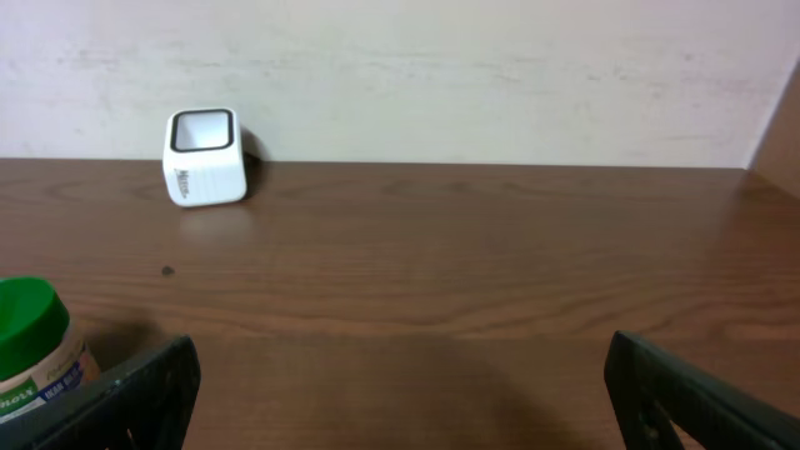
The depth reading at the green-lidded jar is 8.3 inches.
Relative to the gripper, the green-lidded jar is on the left.
